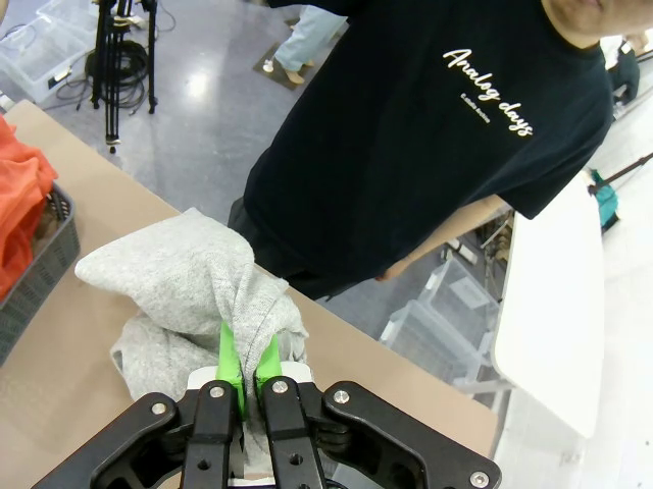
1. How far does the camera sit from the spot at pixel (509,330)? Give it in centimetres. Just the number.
83
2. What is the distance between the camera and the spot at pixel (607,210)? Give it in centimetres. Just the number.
176
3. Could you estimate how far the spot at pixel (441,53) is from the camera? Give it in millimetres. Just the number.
347
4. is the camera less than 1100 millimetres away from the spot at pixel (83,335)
Yes
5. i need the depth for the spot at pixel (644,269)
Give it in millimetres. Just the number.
1468
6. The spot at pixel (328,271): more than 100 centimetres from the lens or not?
No
